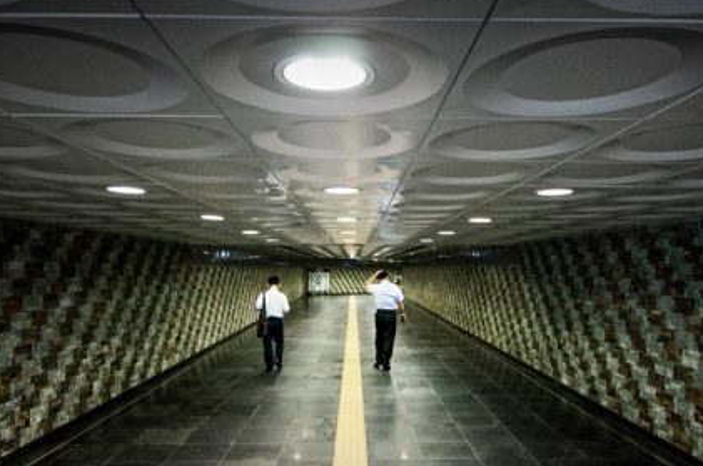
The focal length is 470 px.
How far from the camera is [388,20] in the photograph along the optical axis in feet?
3.90

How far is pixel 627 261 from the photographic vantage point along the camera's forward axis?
5.83m

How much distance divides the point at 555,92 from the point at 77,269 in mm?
6120

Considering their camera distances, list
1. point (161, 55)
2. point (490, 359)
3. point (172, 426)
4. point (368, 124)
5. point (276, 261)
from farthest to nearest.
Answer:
point (276, 261) → point (490, 359) → point (172, 426) → point (368, 124) → point (161, 55)

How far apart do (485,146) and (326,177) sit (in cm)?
115

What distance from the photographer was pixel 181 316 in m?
9.11

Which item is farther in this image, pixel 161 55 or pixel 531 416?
pixel 531 416

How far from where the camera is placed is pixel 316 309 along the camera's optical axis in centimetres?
1996

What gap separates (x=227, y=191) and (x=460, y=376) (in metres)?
5.94

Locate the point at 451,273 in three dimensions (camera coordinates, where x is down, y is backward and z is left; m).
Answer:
(1.35, -14.85, -3.21)

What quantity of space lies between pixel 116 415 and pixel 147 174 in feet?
14.8

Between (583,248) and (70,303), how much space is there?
701cm

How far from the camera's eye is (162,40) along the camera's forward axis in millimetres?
1289

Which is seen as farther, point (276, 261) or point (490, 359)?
point (276, 261)

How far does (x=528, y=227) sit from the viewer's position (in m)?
6.02

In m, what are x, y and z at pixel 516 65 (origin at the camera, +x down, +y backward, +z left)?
(-0.50, -1.46, -0.50)

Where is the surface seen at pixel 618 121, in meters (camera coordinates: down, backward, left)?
(-0.44, -1.93, -1.08)

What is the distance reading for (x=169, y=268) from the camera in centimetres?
860

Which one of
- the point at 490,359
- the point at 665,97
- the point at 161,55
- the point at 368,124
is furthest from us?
the point at 490,359

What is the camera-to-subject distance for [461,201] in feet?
13.6

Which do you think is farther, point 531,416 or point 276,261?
point 276,261

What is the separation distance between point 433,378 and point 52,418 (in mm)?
5534

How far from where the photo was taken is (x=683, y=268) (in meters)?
4.89
